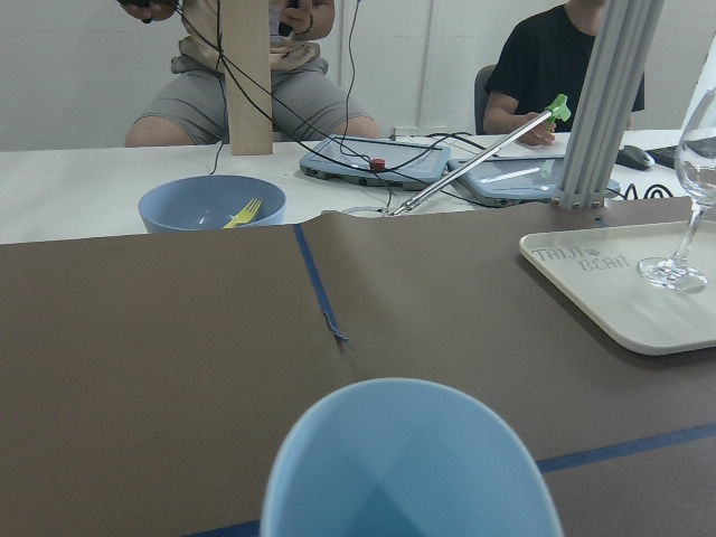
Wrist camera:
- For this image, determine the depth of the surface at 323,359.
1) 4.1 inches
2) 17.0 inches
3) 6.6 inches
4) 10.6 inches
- 2) 17.0 inches
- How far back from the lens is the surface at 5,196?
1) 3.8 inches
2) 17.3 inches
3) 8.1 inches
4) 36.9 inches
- 4) 36.9 inches
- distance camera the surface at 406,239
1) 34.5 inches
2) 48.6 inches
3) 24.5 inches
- 3) 24.5 inches
